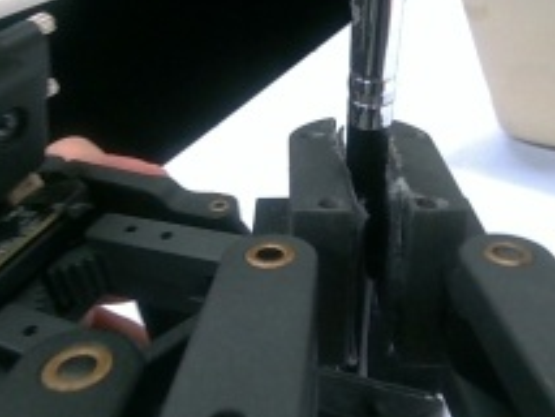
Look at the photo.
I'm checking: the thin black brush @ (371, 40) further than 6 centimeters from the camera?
Yes
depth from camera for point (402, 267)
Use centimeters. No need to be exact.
8 centimeters, roughly.
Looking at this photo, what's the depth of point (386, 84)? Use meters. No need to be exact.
Maybe 0.09 meters.
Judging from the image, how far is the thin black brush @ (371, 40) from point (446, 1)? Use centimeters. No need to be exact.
Best guess: 46 centimeters.
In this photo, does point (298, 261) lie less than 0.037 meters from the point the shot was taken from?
No
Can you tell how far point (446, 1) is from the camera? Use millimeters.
498 millimeters.
